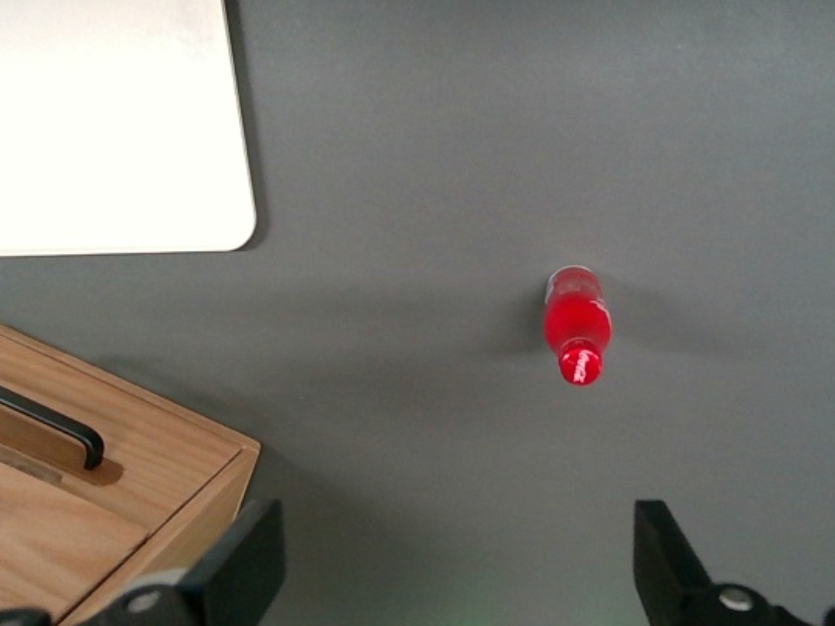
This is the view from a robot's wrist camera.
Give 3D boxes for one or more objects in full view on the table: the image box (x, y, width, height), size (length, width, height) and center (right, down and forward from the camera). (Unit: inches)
1. red bottle: [543, 265, 68, 120]; [1.9, 1.7, 7.3]; [4.9, -0.1, 18.2] in

